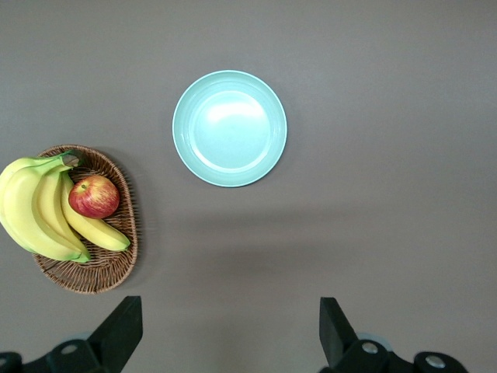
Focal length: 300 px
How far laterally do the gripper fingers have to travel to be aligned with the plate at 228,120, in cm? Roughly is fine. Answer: For the plate at 228,120: 3 centimetres to the left.
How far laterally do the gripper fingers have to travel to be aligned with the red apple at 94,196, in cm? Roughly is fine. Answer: For the red apple at 94,196: 25 centimetres to the left.
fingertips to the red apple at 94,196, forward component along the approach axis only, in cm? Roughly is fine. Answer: 33 centimetres forward.
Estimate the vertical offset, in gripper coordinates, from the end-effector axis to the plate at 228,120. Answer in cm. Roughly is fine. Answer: The up/down move of the end effector in its own frame that lines it up with the plate at 228,120 is 15 centimetres up.
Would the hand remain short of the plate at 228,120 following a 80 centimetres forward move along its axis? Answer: no
